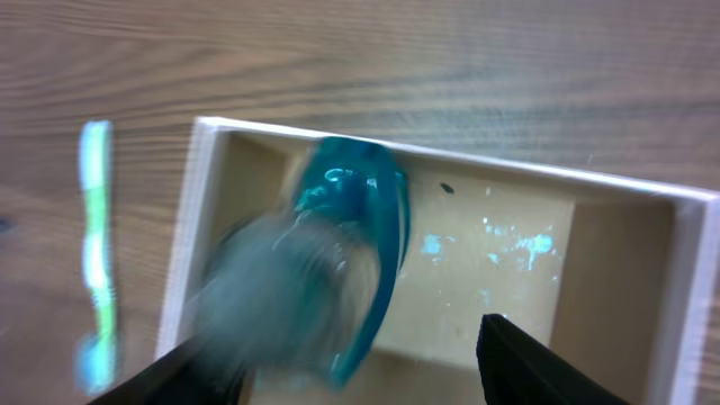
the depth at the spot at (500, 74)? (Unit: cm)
23.1 cm
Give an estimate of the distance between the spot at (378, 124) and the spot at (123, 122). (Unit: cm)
18.8 cm
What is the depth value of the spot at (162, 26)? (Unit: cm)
26.4 cm
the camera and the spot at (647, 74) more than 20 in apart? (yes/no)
no
